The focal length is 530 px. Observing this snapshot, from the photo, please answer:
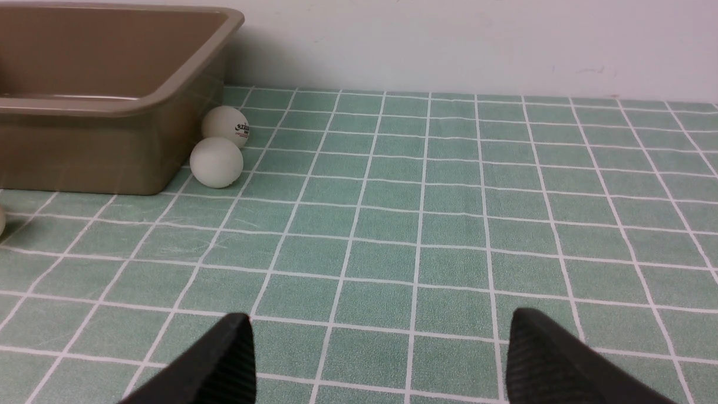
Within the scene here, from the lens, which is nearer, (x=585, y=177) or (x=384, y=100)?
(x=585, y=177)

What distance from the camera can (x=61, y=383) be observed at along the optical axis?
0.910 feet

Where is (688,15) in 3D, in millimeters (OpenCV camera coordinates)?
(303, -172, 494)

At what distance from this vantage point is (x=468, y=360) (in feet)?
0.928

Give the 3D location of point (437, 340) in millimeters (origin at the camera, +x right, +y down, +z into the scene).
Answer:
(43, 76, 295)

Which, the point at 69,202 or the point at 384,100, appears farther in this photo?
the point at 384,100

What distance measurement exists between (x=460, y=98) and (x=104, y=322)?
38.9 centimetres

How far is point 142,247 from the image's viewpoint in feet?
1.193

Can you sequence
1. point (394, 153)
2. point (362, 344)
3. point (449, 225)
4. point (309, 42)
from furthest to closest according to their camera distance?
point (309, 42) → point (394, 153) → point (449, 225) → point (362, 344)

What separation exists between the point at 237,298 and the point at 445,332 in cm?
12.5

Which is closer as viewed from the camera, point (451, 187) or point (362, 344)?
point (362, 344)

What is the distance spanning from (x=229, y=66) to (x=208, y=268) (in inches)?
12.42

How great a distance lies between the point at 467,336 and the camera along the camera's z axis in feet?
0.970

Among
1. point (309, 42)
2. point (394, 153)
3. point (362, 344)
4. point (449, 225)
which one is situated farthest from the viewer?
point (309, 42)

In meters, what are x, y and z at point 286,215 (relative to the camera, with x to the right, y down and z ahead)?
(-0.053, 0.010, 0.390)

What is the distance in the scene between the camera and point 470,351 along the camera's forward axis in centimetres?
28.8

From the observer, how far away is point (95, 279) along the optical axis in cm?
33.8

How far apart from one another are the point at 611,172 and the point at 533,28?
0.181 meters

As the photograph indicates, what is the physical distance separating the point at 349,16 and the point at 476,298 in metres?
0.348

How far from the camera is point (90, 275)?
342mm

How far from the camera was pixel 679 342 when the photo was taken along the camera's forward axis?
290 millimetres

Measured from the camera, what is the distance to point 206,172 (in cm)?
40.6

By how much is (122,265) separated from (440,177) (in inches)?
9.45
